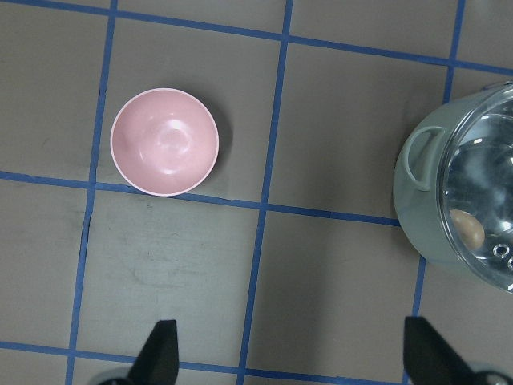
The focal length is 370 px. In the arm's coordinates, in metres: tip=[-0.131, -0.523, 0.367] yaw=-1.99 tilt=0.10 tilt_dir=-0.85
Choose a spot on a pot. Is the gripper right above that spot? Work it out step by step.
Pot: at (460, 214)
Where the gripper would land: (257, 229)
Gap right in the image ≈ 0.273 m
Gap up in the image ≈ 0.021 m
Image right, in the arm's axes = (cos(yaw), sin(yaw)) = (cos(-1.99), sin(-1.99)) = (-0.407, -0.913)
Image up, in the arm's axes = (-sin(yaw), cos(yaw)) = (0.913, -0.407)
Move = gap right × image right + gap up × image up = 0.273 × (-0.407, -0.913) + 0.021 × (0.913, -0.407) = (-0.092, -0.258) m
Goal = tip + move = (-0.131, -0.523) + (-0.092, -0.258) = (-0.223, -0.781) m
Distance to move = √((-0.092)² + (-0.258)²) = 0.274 m
Lined up (within 0.02 m)? 0.274 ≥ 0.02, so no
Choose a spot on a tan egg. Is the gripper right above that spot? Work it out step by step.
Tan egg: at (469, 228)
Where the gripper would land: (257, 229)
Gap right in the image ≈ 0.283 m
Gap up in the image ≈ 0.003 m
Image right, in the arm's axes = (cos(yaw), sin(yaw)) = (cos(-1.99), sin(-1.99)) = (-0.407, -0.913)
Image up, in the arm's axes = (-sin(yaw), cos(yaw)) = (0.913, -0.407)
Move = gap right × image right + gap up × image up = 0.283 × (-0.407, -0.913) + 0.003 × (0.913, -0.407) = (-0.112, -0.260) m
Goal = tip + move = (-0.131, -0.523) + (-0.112, -0.260) = (-0.243, -0.783) m
Distance to move = √((-0.112)² + (-0.260)²) = 0.283 m
Lined up (within 0.02 m)? 0.283 ≥ 0.02, so no
